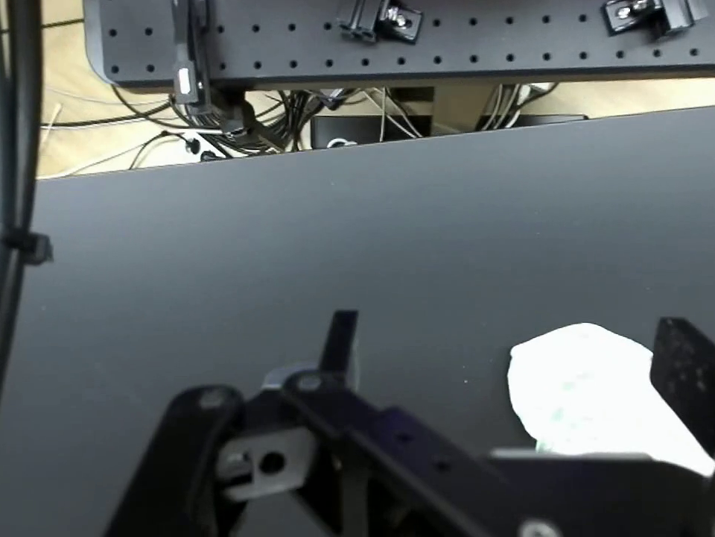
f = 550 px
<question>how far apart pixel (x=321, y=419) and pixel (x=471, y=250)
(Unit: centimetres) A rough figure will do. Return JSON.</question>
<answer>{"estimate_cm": 38}</answer>
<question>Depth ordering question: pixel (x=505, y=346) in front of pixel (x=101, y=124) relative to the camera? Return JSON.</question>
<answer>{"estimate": true}</answer>
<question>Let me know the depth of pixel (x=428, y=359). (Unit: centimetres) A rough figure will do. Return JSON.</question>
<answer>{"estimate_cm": 48}</answer>
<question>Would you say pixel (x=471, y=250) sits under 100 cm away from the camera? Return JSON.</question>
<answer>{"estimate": true}</answer>
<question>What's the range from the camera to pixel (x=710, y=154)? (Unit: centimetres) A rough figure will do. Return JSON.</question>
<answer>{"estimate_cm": 44}</answer>
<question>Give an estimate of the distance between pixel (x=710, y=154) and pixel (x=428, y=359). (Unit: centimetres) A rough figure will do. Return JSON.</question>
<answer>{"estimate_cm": 30}</answer>
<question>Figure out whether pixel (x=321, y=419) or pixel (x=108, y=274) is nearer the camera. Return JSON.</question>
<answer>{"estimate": "pixel (x=321, y=419)"}</answer>
